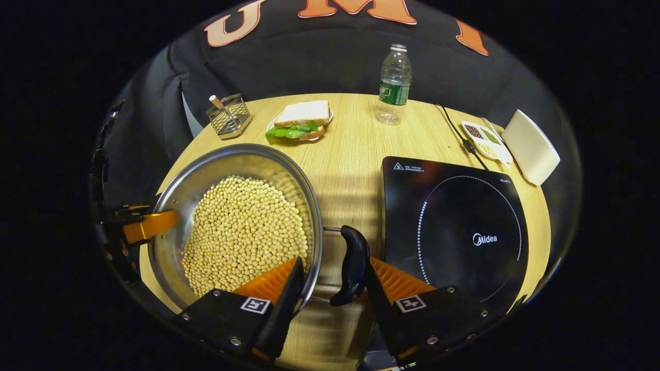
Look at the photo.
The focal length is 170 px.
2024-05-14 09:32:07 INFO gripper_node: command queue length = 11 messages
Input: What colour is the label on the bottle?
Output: Green
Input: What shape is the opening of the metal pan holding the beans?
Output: Round
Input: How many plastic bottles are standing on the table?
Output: There is one plastic bottle on the table.
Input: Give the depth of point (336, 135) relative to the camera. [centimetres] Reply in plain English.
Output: Approximately 29.7 centimetres.
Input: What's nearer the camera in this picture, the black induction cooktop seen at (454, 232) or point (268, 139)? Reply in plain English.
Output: I'd say the black induction cooktop seen at (454, 232).
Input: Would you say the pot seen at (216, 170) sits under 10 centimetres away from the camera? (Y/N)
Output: N
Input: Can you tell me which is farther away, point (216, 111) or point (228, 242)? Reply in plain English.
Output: Point (216, 111) lies farther out.
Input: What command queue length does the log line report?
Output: The log line reports a command queue length of 11 messages.
